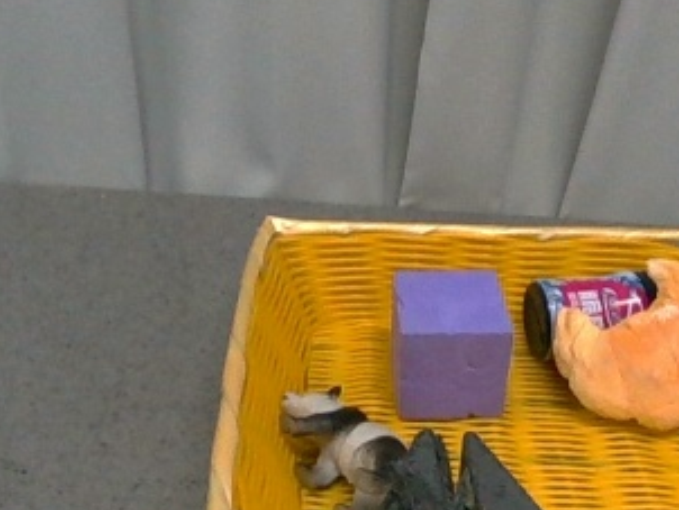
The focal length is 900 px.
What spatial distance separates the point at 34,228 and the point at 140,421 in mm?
230

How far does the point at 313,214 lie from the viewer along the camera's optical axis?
68.8 centimetres

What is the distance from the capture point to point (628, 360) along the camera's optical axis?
46.4 cm

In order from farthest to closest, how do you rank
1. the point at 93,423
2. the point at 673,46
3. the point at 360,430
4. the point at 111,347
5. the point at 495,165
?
the point at 495,165 > the point at 673,46 > the point at 111,347 > the point at 93,423 > the point at 360,430

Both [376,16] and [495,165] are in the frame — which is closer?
[376,16]

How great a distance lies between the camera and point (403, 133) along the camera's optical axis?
2.209 feet

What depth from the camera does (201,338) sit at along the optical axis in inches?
21.64

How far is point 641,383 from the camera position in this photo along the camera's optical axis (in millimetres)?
460

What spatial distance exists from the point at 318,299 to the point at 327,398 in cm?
11.4

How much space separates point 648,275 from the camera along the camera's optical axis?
1.719 ft

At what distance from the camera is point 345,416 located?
0.438m

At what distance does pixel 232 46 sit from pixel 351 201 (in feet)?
0.482

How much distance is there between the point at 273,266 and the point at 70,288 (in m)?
0.152

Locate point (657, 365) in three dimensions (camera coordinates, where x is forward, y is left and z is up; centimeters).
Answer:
(46.0, -16.5, -5.7)

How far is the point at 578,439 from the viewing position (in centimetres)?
47.7

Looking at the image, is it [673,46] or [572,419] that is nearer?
[572,419]

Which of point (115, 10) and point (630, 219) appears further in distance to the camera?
point (630, 219)

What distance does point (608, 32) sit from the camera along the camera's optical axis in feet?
2.055

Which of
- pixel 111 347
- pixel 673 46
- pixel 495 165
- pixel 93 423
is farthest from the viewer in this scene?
pixel 495 165

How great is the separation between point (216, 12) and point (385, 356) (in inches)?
11.03

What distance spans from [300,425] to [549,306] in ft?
0.539

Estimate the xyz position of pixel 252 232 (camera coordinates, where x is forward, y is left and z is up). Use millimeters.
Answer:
(660, 63, 16)

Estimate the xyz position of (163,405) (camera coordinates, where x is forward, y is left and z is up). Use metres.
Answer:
(0.497, 0.098, -0.084)
